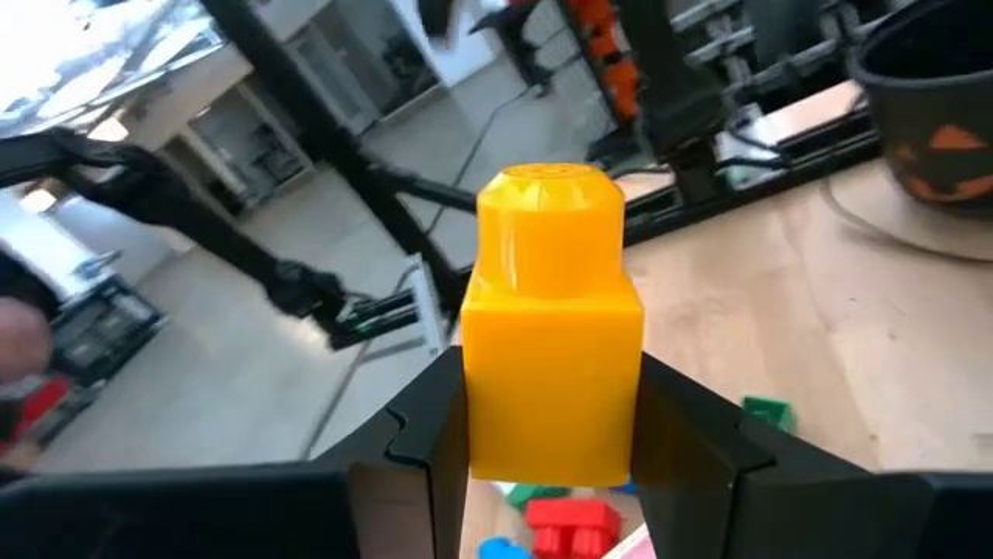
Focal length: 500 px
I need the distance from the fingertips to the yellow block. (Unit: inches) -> 1in.
